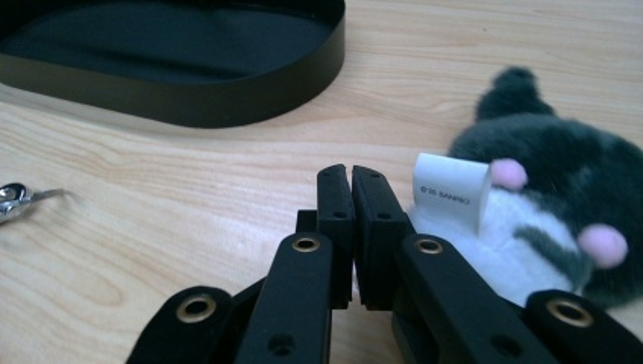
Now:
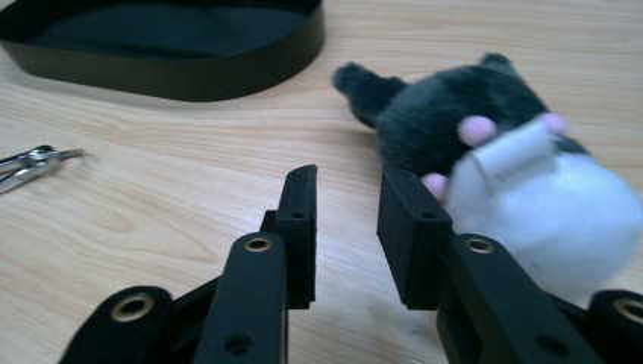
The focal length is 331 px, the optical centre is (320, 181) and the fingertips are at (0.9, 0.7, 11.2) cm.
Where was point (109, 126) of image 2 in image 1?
[95, 156]
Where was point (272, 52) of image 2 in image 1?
[290, 74]
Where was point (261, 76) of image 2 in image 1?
[276, 100]
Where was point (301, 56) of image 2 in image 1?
[322, 77]
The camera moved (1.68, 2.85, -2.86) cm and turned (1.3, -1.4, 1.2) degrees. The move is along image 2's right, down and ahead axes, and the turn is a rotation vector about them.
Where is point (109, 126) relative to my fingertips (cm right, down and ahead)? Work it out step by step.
Match in image 1: (95, 156)
Lens distortion: small
With the camera's turn undone = (95, 156) rotated by (-1.3, 1.4, -1.2) degrees = (107, 168)
Shift in y = 168 - 126 = 42 px
Pixels from centre = 168 - 181 = -13 px
Depth = (focal length * move down - pixels from centre * move ahead) / shift = (331 * 2.85 - (-13) * (-2.86)) / 42 = (943.35 - 37.18) / 42 = 906.17 / 42 = 21.6 cm
Right of the camera = (x - centre x) * depth / focal length = (109 - 320) * 21.6 / 331 = -13.8 cm
Down from the camera = (y - centre y) * depth / focal length = (126 - 181) * 21.6 / 331 = -3.6 cm
Offset = (right, down, depth) - fingertips = (-13.8, -3.6, 21.6) - (0.9, 0.7, 11.2) = (-14.7, -4.3, 10.4) cm
If I closed now, would that point be between the fingertips? no
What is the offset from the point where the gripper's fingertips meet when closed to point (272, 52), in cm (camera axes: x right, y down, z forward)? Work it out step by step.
Match in image 1: (290, 74)
Lens distortion: small
With the camera's turn undone = (290, 74) rotated by (-1.3, 1.4, -1.2) degrees = (296, 83)
Shift in y = 83 - 52 = 31 px
Pixels from centre = 83 - 181 = -98 px
Depth = (focal length * move down - pixels from centre * move ahead) / shift = (331 * 2.85 - (-98) * (-2.86)) / 31 = (943.35 - 280.28) / 31 = 663.07 / 31 = 21.4 cm
Right of the camera = (x - centre x) * depth / focal length = (272 - 320) * 21.4 / 331 = -3.1 cm
Down from the camera = (y - centre y) * depth / focal length = (52 - 181) * 21.4 / 331 = -8.3 cm
Offset = (right, down, depth) - fingertips = (-3.1, -8.3, 21.4) - (0.9, 0.7, 11.2) = (-4.0, -9.0, 10.2) cm
If I closed now, would that point be between the fingertips? no
